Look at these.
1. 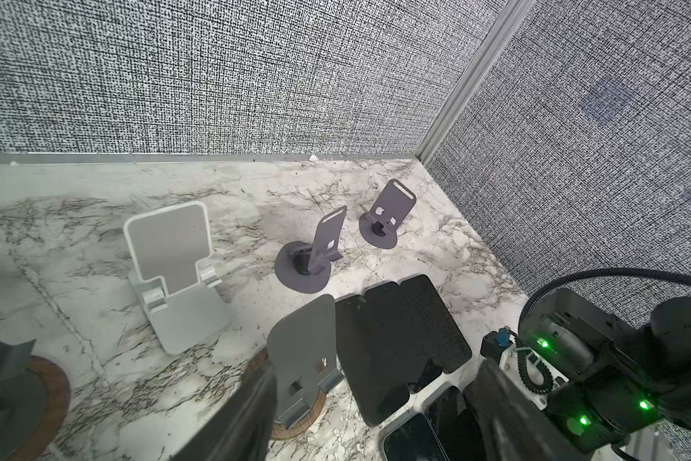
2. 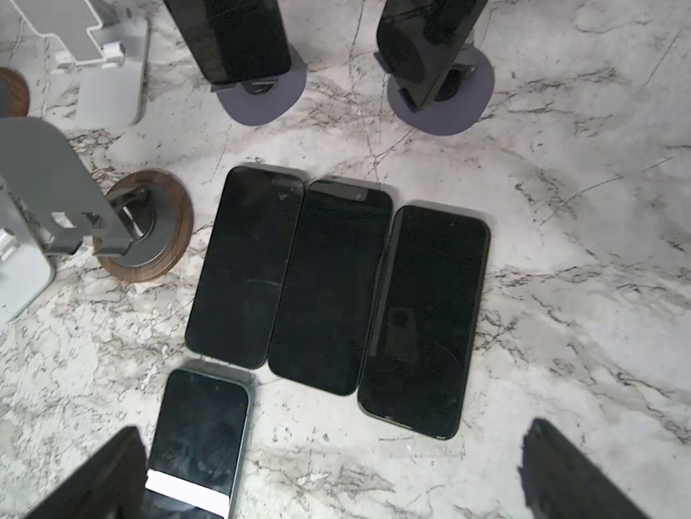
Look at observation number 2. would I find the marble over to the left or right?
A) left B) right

B

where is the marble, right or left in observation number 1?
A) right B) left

B

